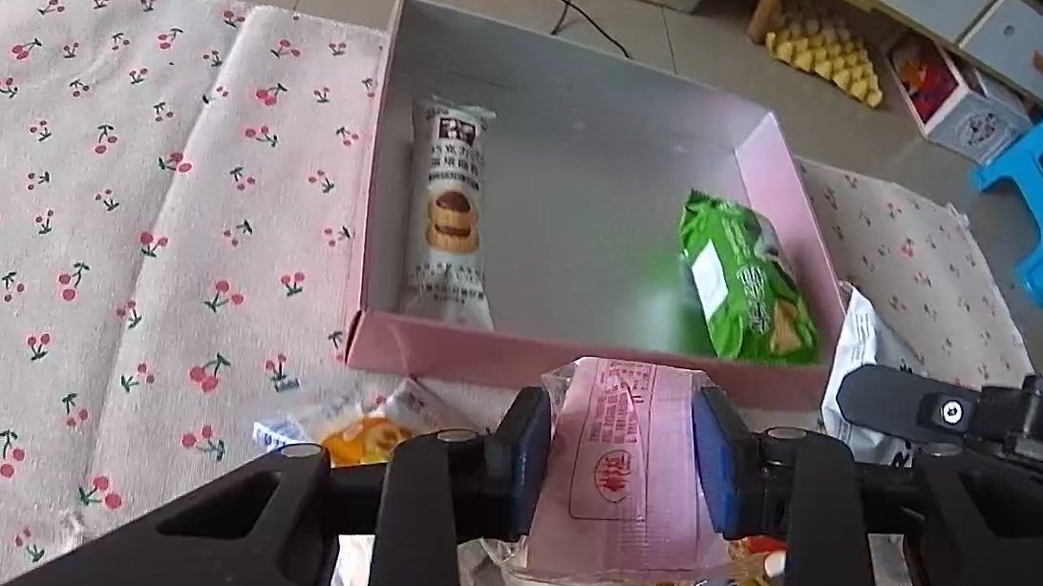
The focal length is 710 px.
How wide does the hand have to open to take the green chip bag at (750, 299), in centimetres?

4.7 cm.

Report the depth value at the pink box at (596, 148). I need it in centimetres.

42.1 cm.

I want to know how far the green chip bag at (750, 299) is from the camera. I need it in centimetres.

32.7 cm.

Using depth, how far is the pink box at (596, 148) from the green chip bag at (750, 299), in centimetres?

14.5 cm.

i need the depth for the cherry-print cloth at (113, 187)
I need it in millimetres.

260 mm.

